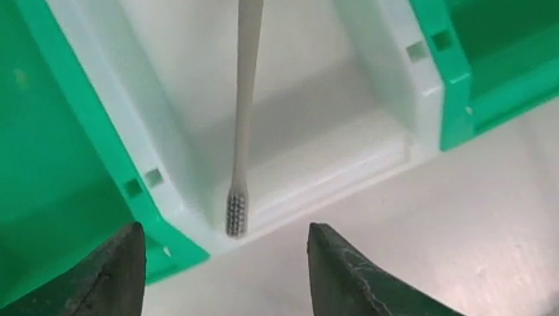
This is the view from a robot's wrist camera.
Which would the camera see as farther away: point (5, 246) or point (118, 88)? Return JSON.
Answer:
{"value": "point (5, 246)"}
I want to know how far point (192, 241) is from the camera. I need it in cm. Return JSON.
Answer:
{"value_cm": 24.5}
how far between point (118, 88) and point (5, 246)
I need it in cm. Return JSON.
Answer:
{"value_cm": 14.4}
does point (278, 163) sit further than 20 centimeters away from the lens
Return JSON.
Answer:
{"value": true}
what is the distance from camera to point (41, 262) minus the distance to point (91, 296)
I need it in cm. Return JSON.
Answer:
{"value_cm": 20.5}
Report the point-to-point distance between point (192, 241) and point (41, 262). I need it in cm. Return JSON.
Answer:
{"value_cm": 10.8}
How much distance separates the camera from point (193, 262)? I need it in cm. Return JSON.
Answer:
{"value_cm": 26.3}
